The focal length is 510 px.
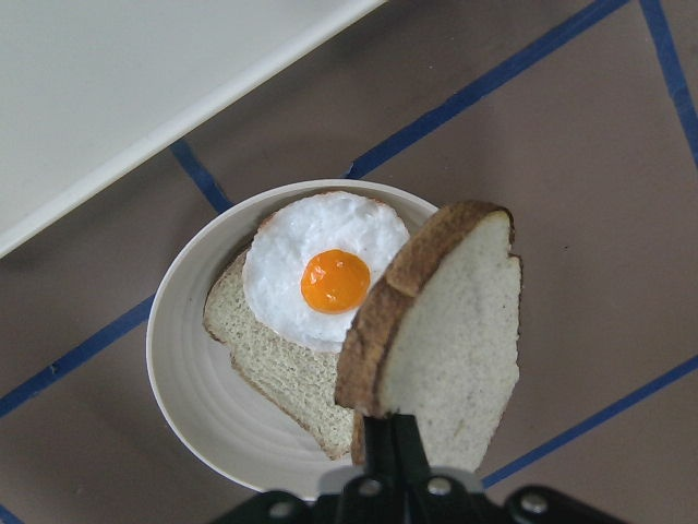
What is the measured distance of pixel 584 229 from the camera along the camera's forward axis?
298 mm

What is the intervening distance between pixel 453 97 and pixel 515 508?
0.212 meters

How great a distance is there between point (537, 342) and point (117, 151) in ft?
0.871

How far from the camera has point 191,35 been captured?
9.46 inches

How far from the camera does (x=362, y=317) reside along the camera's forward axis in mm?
155

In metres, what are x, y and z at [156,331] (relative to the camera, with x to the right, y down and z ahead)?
(-0.101, 0.036, 0.263)

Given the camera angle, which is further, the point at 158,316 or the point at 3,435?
the point at 3,435

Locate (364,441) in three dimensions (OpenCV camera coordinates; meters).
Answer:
(0.004, 0.050, 0.142)

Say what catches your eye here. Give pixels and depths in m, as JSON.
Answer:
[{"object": "plate", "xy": [184, 371], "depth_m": 0.285}, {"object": "bread", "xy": [447, 338], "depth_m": 0.170}]

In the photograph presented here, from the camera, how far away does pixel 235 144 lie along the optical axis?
0.856 feet

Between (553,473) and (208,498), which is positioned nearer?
(208,498)

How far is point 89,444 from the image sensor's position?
1.020ft

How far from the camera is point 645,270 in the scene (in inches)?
12.24

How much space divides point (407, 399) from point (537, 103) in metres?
0.187

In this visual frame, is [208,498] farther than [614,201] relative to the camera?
Yes

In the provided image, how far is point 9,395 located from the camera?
0.294m

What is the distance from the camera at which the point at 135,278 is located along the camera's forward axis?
27.9 cm

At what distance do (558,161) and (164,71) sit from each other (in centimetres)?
21.2
